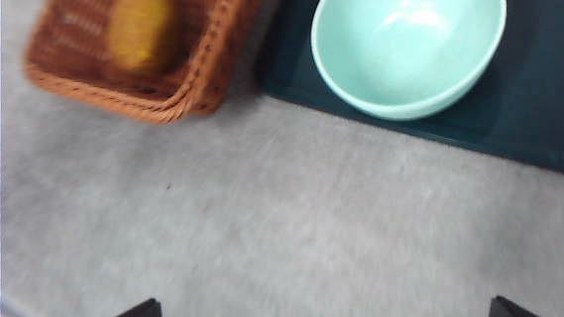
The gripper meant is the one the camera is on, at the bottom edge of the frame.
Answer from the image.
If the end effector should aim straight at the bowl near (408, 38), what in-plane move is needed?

Correction is 0.061 m to the right and 0.067 m up.

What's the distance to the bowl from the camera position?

Maybe 0.330 m.

